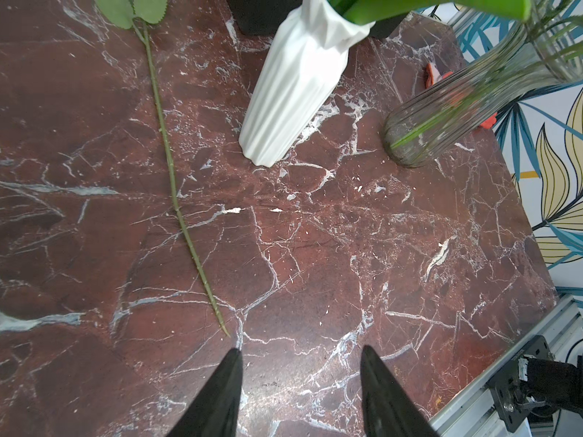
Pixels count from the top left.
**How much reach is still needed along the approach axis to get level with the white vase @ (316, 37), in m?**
About 0.14 meters along the axis.

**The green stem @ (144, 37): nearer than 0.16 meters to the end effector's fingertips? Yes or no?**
no

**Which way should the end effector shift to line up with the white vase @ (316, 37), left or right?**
I'd say right.

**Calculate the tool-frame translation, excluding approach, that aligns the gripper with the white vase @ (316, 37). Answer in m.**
It's 0.01 meters right and 0.12 meters up in the gripper's frame.

